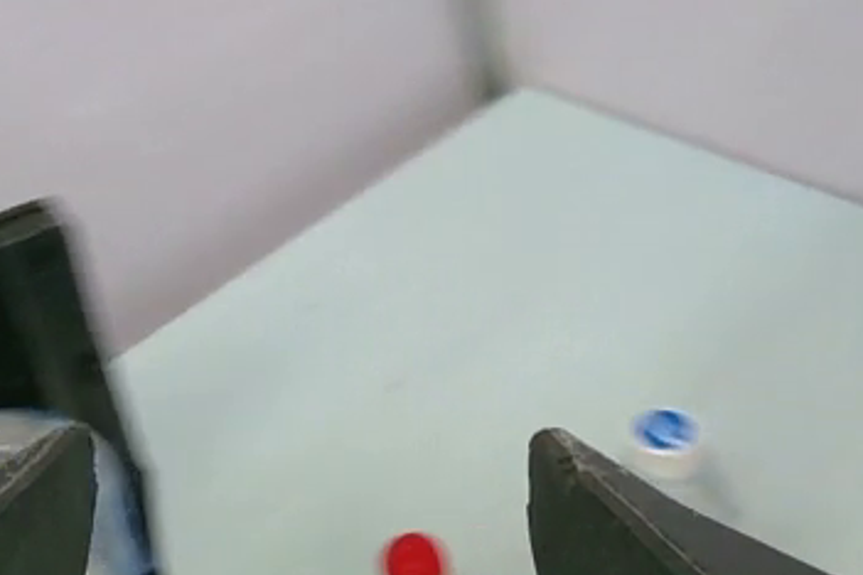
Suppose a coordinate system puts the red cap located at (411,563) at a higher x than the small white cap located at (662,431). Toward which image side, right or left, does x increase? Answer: Left.
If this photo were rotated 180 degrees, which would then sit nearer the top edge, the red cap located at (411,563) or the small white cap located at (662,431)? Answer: The red cap.
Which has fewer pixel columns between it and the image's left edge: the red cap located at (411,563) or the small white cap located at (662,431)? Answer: The red cap.
